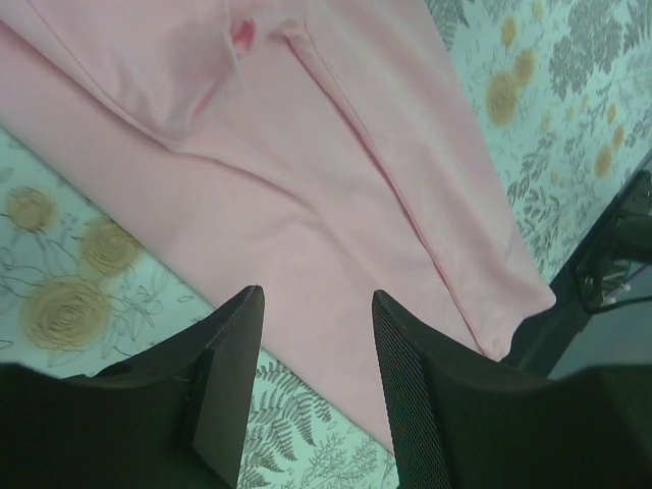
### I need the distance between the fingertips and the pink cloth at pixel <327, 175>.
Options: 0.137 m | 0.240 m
0.137 m

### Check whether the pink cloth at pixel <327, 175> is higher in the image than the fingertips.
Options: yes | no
yes

